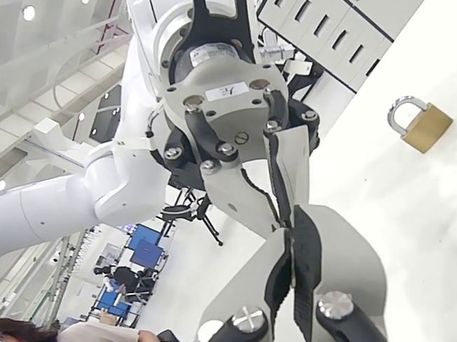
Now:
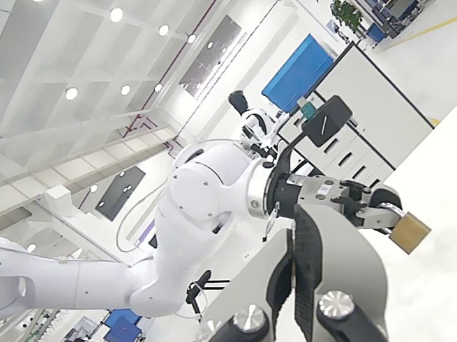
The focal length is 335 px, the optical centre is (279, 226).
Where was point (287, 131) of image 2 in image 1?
[270, 14]
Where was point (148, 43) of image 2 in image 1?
out of view
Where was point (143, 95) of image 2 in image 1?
[106, 0]
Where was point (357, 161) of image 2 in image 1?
[353, 40]
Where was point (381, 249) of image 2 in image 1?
[387, 142]
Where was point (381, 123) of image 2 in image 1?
out of view
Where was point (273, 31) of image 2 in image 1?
out of view
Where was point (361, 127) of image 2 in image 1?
out of view
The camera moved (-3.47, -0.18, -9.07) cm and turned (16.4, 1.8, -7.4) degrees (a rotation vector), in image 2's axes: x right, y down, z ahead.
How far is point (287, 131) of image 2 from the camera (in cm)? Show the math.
Match in image 1: (270, 14)
Lens distortion: small
Corrected for the turn = (270, 14) rotated by (-16.4, -1.8, 7.4) degrees = (280, 130)
Shift in x = 280 - 287 = -7 px, too small to triangulate
Depth: about 207.7 cm
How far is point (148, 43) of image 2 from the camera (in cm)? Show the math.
Match in image 1: out of view, so can't triangulate
Depth: about 543.4 cm
